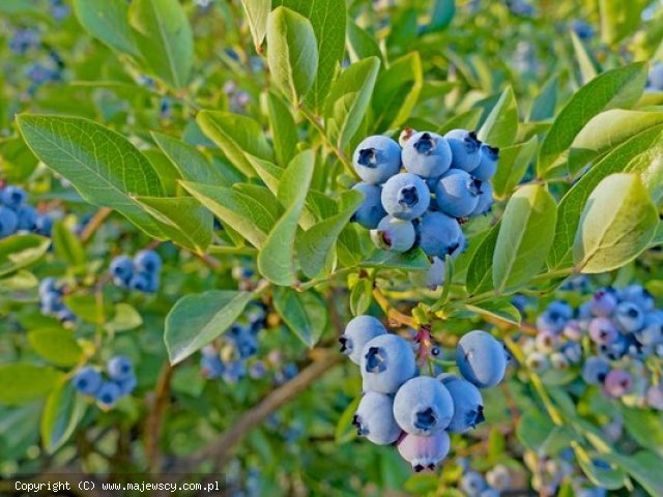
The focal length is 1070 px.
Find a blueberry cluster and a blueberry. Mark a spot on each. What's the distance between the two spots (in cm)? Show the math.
Blueberry cluster: pixel (415, 392), depth ~ 27.6 cm
Blueberry: pixel (423, 406), depth ~ 27.3 cm
Gap across the image ~ 0.3 cm
Depth gap = 27.6 - 27.3 = 0.3 cm
Straight-line distance = sqrt(gap across the image**2 + depth gap**2) = sqrt(0.3**2 + 0.3**2) = 0.4 cm
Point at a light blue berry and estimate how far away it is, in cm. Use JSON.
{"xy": [481, 358], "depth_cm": 29.0}
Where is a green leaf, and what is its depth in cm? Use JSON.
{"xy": [95, 164], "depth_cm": 31.1}
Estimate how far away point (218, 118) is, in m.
0.329
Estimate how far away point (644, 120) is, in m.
0.308
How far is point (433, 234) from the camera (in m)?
0.288
